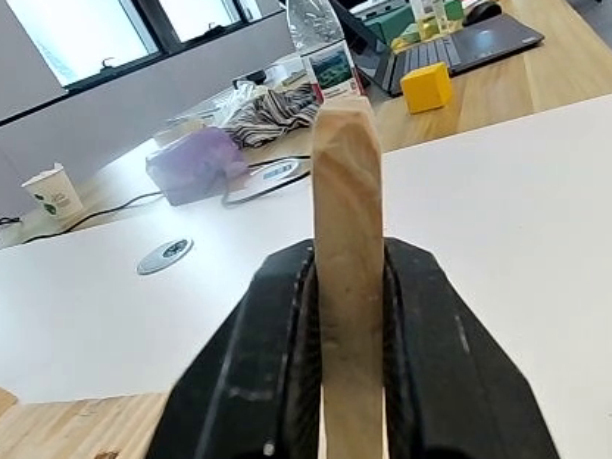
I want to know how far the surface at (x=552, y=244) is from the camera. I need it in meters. around 0.237 meters
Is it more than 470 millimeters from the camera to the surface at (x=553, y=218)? no
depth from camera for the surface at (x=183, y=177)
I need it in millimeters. around 649 millimeters
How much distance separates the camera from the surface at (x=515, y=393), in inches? around 2.3 inches
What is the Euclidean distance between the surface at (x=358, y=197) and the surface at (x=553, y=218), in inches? around 8.9 inches
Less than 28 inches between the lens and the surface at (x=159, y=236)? yes
